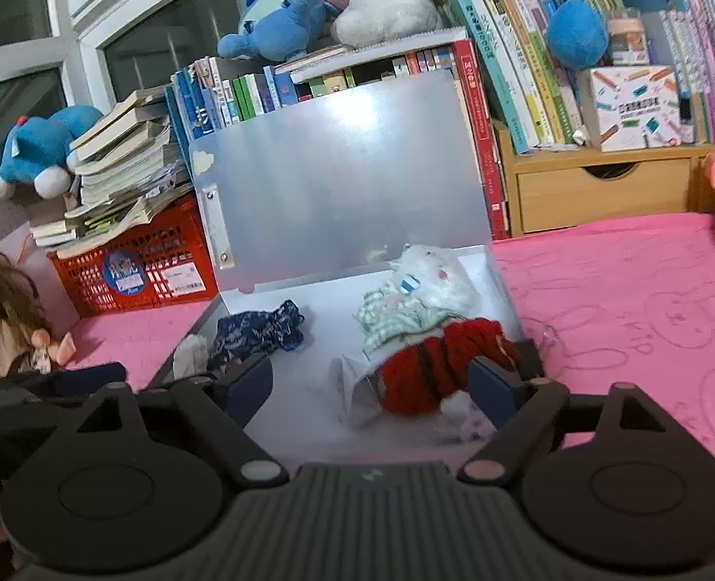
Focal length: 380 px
> What is the distance between the camera and the point at (343, 142)?
38.7 centimeters.
> How far is the point at (273, 301) from where the picture was taken?
40.4 centimeters.
> Not the pixel distance, the real one: how far is the wooden drawer at pixel (604, 193) from the point at (516, 199)?
10.6 centimeters.
> Need depth of the wooden drawer at pixel (604, 193) from the camera.
35.3 centimeters.
